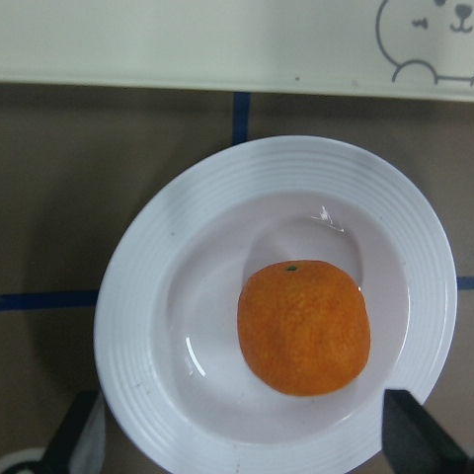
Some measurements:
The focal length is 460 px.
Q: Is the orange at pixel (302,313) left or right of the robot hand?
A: Should be right.
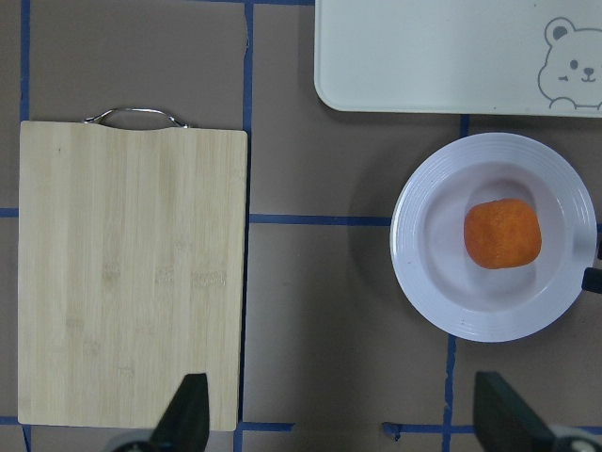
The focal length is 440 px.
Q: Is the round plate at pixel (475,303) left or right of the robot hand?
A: Should be right.
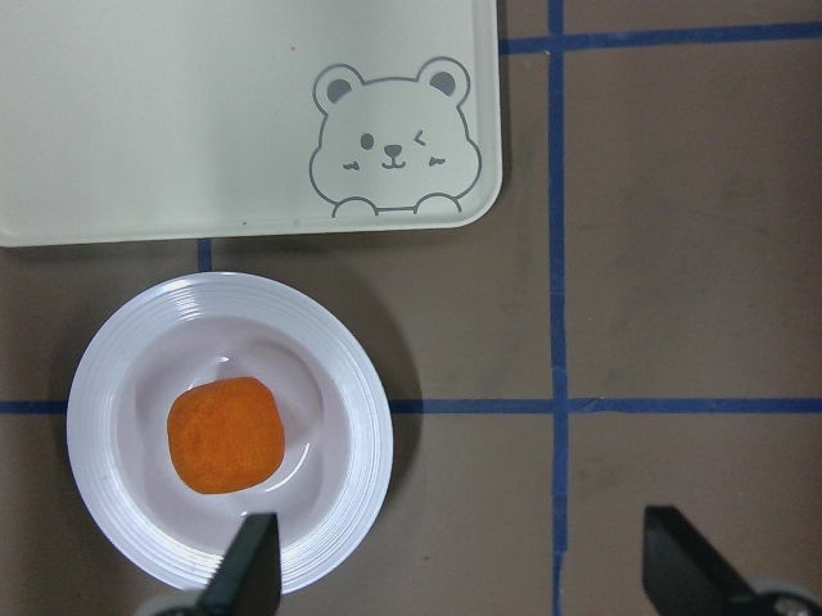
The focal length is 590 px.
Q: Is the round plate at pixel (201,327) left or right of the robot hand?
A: Should be left.
